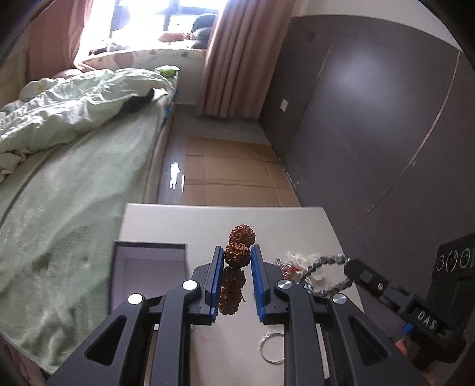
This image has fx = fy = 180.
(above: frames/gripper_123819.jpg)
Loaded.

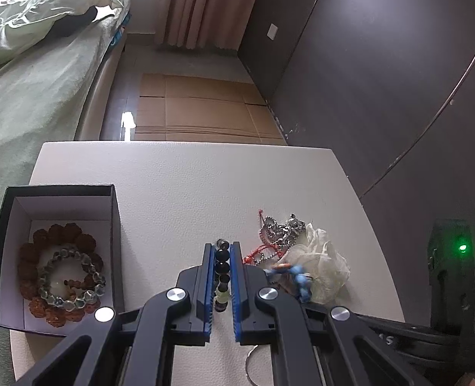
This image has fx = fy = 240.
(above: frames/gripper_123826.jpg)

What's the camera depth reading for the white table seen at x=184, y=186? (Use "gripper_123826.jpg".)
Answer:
Looks like 0.256m.
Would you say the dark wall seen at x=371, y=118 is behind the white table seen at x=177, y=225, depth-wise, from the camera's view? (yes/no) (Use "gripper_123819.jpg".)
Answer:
Yes.
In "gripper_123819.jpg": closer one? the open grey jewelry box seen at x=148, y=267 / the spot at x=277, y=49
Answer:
The open grey jewelry box seen at x=148, y=267 is in front.
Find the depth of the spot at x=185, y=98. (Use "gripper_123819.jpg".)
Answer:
The spot at x=185, y=98 sits about 1.443m away.
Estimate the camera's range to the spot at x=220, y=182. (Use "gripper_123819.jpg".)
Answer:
1.056m or so.
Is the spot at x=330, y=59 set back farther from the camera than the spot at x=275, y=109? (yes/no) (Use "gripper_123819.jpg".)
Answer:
No.
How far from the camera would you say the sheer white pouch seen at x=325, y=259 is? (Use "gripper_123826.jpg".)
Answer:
About 0.223m.
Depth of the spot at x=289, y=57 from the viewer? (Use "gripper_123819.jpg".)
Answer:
Roughly 1.043m from the viewpoint.
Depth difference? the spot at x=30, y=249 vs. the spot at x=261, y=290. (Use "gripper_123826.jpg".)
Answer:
Estimated 0.060m.
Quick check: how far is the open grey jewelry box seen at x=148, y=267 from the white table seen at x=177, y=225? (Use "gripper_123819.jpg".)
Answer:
They're about 0.099m apart.
